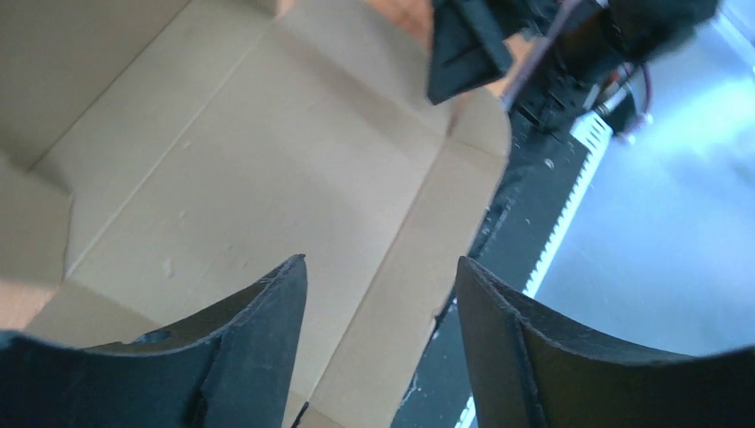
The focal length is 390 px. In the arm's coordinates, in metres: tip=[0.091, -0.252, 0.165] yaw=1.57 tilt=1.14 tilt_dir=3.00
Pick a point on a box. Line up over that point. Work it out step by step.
Box: at (263, 147)
Going straight down, the gripper lands at: (320, 284)
Offset right in the picture ≈ -0.051 m
Offset up in the picture ≈ 0.105 m
Picture right, in the arm's axes = (cos(yaw), sin(yaw)) = (cos(1.57), sin(1.57)) = (0.001, 1.000)
Picture up, in the arm's axes = (-sin(yaw), cos(yaw)) = (-1.000, 0.001)
Move = offset right · picture right + offset up · picture up = -0.051 · (0.001, 1.000) + 0.105 · (-1.000, 0.001) = (-0.105, -0.051) m
Goal = tip + move = (0.091, -0.252) + (-0.105, -0.051) = (-0.014, -0.303) m
Distance to move = √((-0.105)² + (-0.051)²) = 0.117 m
Already lined up (within 0.02 m)? 0.117 ≥ 0.02, so no
